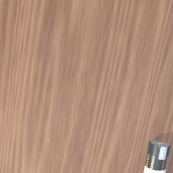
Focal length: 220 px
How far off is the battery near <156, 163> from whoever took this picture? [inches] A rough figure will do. Roughly 9 in.
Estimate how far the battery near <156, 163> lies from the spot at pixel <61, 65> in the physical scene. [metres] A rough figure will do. Roughly 0.16 m.
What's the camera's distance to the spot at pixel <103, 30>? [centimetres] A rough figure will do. Roughly 27 cm.
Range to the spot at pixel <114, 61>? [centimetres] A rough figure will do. Roughly 26 cm.
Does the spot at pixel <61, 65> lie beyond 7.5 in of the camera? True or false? True.
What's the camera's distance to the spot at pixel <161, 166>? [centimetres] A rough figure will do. Roughly 23 cm.
